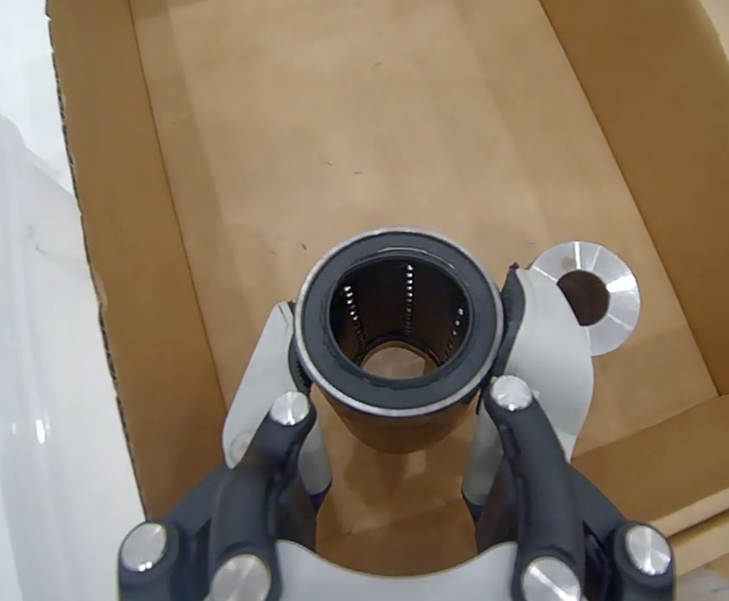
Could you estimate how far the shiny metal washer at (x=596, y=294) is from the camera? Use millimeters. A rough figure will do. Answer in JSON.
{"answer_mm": 127}

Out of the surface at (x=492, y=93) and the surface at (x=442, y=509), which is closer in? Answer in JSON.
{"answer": "surface at (x=442, y=509)"}

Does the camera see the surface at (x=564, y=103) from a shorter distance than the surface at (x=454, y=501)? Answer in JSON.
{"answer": false}

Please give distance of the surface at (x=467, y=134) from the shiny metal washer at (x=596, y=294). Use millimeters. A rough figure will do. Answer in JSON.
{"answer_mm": 103}

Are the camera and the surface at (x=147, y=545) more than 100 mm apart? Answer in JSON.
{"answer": false}

